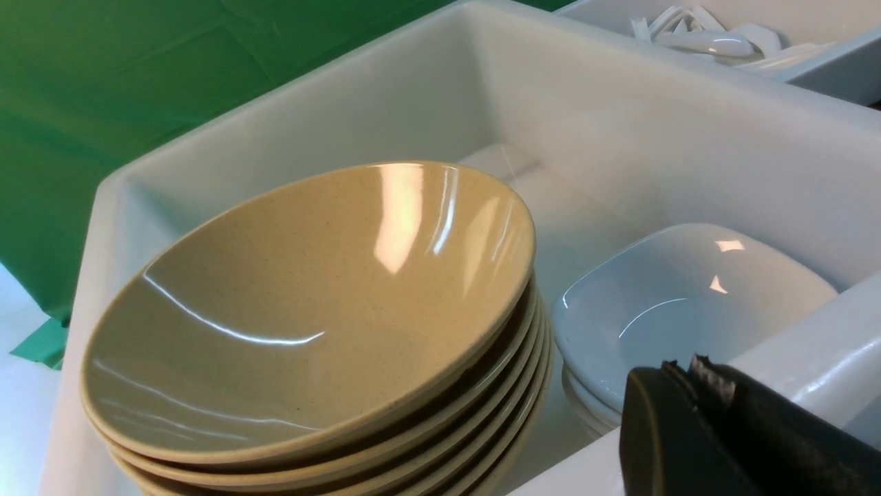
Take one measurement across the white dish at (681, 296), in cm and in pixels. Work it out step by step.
Actual size ~ 13.0 cm
Opposite edges: (569, 367), (775, 248)
Size in pixels = sqrt((775 - 569)**2 + (367 - 248)**2) = 238 px
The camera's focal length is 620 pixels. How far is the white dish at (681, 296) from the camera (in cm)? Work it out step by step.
Depth = focal length * actual size / size in pixels = 620 * 13.0 / 238 = 33.9 cm
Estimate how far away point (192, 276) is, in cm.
34.9
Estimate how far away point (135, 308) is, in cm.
31.8
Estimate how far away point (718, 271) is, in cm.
34.6
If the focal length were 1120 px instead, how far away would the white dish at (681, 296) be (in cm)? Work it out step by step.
Depth = focal length * actual size / size in pixels = 1120 * 13.0 / 238 = 61.2 cm
